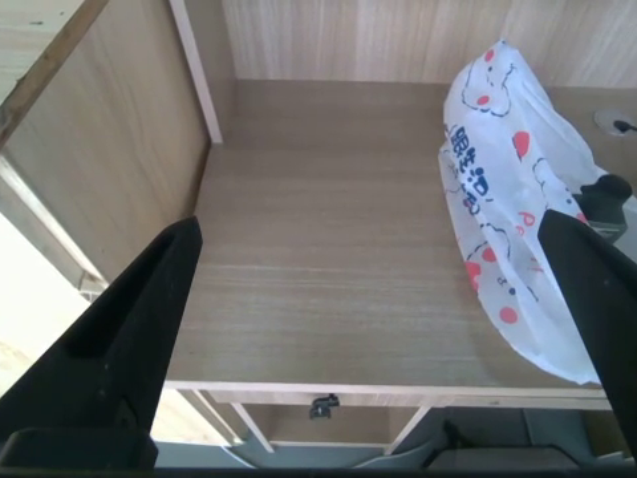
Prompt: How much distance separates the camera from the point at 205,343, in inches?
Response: Around 17.7 in.

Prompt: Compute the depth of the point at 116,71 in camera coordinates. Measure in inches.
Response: Around 15.0 in.

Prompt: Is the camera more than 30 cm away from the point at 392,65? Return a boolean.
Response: True

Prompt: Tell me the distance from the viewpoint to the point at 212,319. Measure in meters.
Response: Around 0.463 m.

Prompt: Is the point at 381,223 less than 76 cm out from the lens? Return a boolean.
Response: True

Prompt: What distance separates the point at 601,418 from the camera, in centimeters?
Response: Around 99.5 cm.

